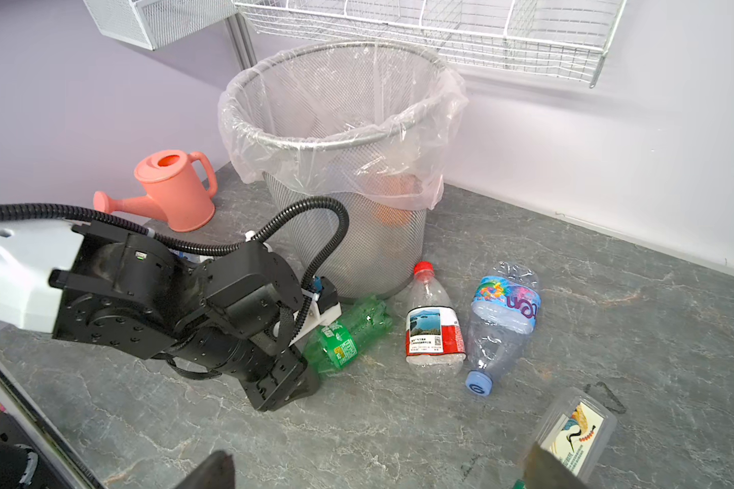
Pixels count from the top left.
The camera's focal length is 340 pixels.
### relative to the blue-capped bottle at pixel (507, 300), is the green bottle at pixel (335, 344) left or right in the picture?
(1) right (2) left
2

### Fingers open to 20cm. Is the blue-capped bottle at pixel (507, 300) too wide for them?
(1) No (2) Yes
1

